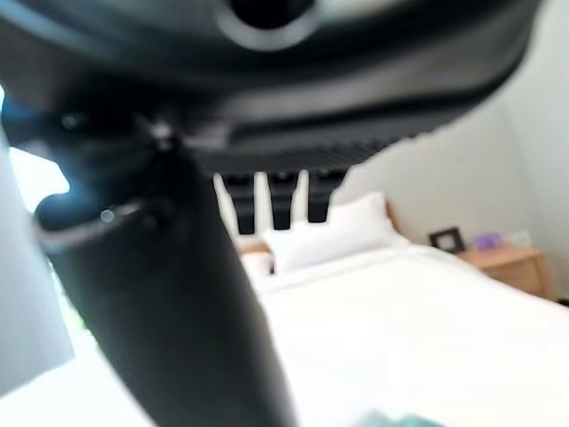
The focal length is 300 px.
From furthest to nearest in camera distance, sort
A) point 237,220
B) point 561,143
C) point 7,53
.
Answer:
1. point 561,143
2. point 237,220
3. point 7,53

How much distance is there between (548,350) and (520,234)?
4.722 feet

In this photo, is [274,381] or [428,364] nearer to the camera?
[274,381]

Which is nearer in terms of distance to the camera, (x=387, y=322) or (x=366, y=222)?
(x=387, y=322)

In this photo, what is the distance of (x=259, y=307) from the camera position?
7.8cm

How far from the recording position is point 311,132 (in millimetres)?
59

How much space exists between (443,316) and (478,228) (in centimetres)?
121.8

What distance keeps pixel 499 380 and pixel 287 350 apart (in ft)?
1.276

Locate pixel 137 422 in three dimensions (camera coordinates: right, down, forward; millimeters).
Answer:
(-271, 386, 530)

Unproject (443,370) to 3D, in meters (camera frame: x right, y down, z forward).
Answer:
(0.220, 0.217, 0.407)

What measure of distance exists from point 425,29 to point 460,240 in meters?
1.764

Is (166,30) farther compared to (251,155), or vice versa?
(251,155)

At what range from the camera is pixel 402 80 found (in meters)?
0.051

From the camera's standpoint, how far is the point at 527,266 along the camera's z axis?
49.02 inches

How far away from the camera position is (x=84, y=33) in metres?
0.046

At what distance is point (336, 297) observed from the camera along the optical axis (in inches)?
35.10

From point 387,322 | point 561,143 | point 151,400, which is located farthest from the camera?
point 561,143

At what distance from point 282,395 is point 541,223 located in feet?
6.305

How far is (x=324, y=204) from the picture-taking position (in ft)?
0.444

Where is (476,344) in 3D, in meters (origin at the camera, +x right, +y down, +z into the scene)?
(0.288, 0.196, 0.444)

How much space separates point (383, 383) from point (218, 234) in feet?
1.497

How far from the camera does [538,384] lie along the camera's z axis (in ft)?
1.075

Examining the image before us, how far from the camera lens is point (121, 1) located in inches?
1.79
